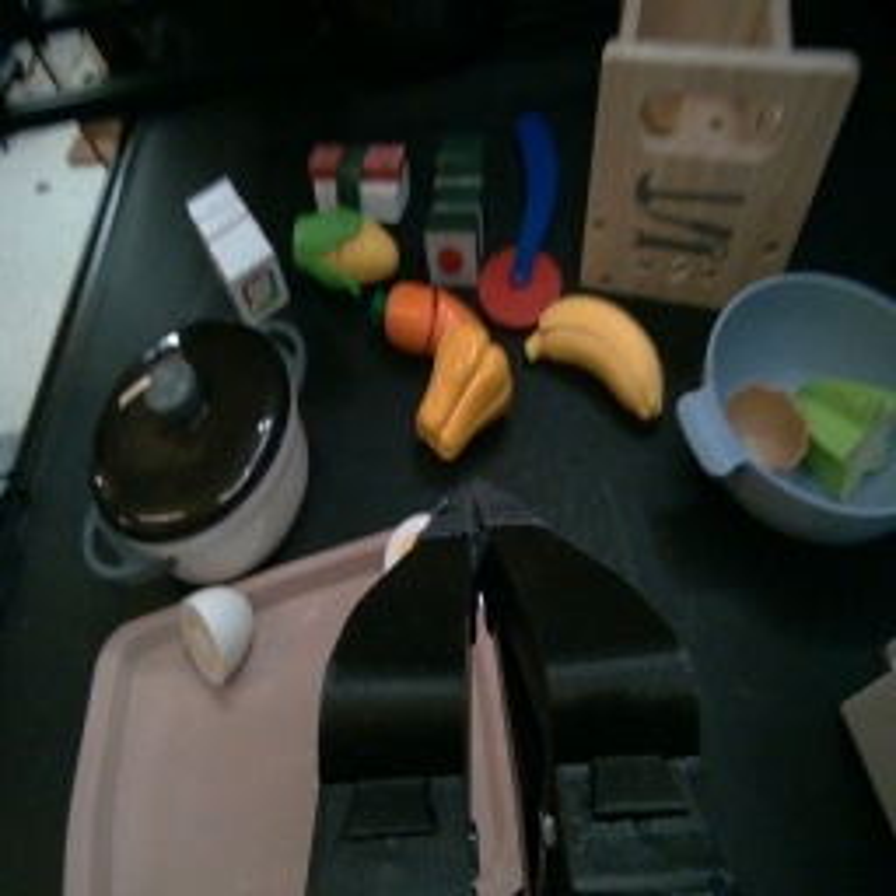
Camera-to-egg range? I need it in inches.
About 10.9 in from the camera.

What would you say the width of the egg is? I need it in inches.
About 1.4 in.

Please compute the straight-line distance between the pot at pixel (194, 439) and the pink tray at pixel (159, 789). I need it in inches.
I'd say 5.2 in.

